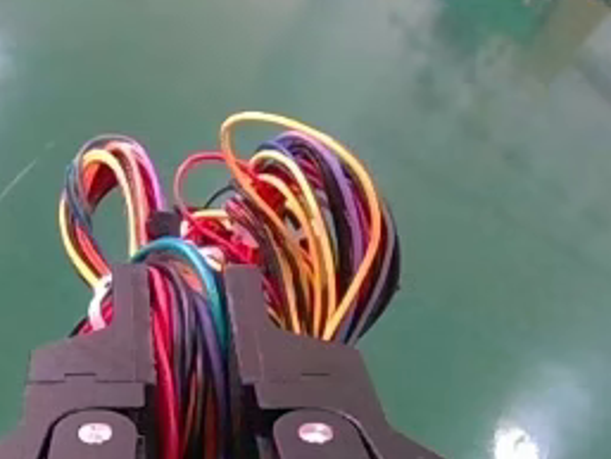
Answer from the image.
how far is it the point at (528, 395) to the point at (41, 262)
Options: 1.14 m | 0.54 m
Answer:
1.14 m
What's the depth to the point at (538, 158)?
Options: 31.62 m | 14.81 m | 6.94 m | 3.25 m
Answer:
3.25 m
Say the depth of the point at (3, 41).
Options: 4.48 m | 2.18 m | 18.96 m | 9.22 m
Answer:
2.18 m
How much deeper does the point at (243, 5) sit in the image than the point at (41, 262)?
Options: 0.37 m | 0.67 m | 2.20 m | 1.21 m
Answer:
1.21 m
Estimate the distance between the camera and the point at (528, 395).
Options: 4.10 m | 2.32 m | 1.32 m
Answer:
2.32 m
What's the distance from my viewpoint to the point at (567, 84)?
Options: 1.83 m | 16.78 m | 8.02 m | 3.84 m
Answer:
3.84 m
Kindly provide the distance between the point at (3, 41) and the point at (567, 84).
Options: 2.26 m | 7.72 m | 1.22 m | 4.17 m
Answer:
2.26 m
